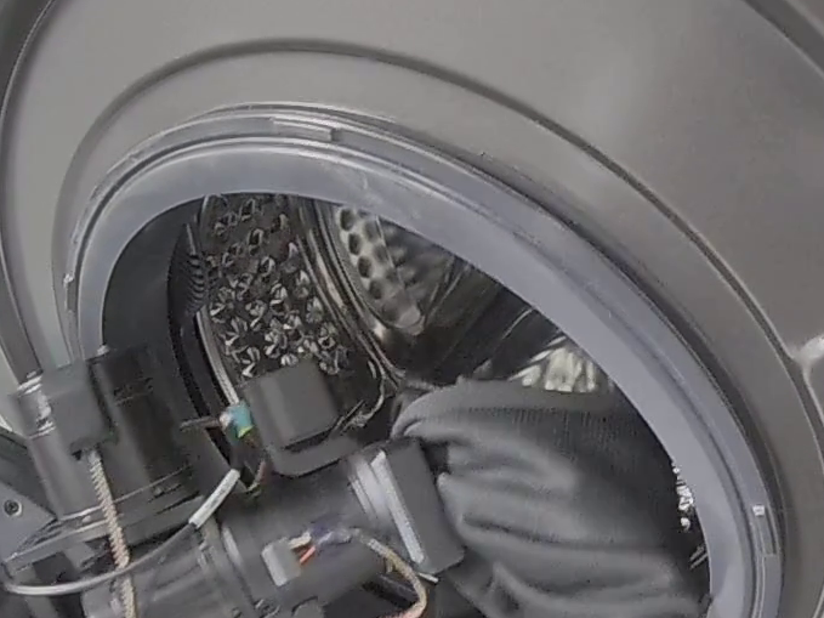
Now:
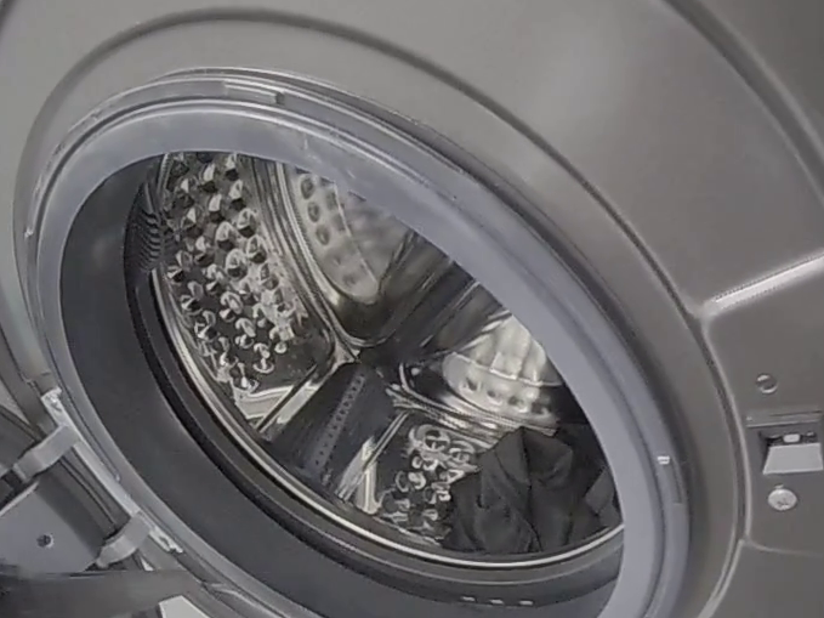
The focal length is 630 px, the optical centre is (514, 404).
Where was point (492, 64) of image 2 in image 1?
[568, 90]
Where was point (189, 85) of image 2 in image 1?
[233, 122]
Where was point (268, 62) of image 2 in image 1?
[317, 95]
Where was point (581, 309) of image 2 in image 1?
[670, 351]
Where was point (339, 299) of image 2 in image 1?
[384, 332]
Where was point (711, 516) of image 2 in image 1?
[804, 563]
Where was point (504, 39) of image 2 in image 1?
[581, 62]
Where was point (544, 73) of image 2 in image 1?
[627, 98]
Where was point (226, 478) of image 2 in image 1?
hidden
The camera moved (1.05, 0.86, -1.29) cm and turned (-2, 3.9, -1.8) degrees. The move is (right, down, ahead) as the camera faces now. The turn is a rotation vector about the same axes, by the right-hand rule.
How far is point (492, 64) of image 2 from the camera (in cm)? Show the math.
In image 1: (568, 90)
Lens distortion: too large to triangulate
Depth ≈ 13.7 cm
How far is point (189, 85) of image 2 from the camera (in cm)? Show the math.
In image 1: (233, 122)
Lens distortion: too large to triangulate
Depth ≈ 16.4 cm
